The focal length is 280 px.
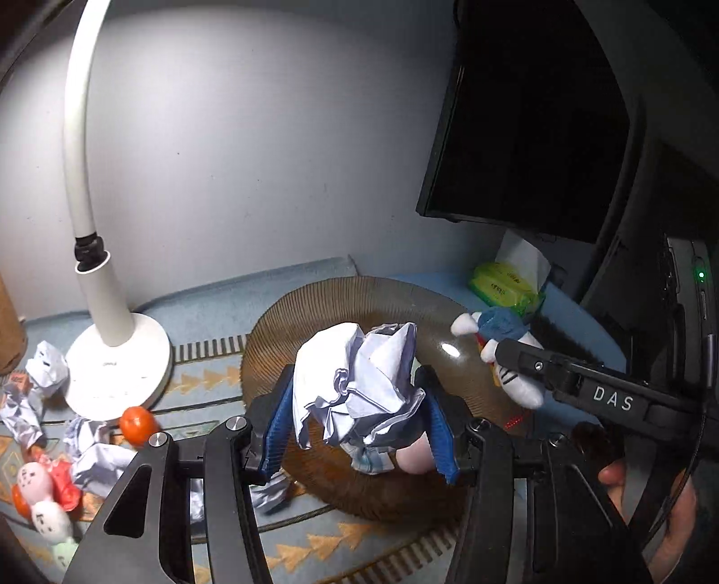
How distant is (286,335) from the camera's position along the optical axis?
0.262 metres

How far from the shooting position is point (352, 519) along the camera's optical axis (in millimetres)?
171

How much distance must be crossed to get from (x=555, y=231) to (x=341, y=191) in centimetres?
43.7

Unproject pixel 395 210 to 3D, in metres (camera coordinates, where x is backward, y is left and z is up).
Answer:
(-0.412, -0.060, 0.138)

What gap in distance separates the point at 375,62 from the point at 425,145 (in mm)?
151

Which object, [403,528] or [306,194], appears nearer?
[403,528]

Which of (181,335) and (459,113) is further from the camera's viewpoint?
(181,335)

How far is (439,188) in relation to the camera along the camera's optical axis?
285mm

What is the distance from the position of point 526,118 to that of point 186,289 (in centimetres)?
51.5

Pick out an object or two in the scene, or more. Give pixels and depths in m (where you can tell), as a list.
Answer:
- ribbed amber glass plate [287,324]
- plush toy [503,327]
- white desk lamp [121,359]
- crumpled white paper ball [359,386]: 0.088 m
- orange fruit [136,425]: 0.158 m

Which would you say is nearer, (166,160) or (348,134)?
(166,160)

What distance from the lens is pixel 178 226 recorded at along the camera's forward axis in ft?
0.888

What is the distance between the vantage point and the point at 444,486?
17.3 centimetres

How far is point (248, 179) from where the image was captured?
283 millimetres

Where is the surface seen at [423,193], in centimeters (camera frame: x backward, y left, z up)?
(-29.7, -7.7, 12.3)

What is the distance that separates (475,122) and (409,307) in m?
0.238

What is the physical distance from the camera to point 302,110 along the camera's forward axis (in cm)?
26.0

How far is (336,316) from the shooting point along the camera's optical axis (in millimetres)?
305
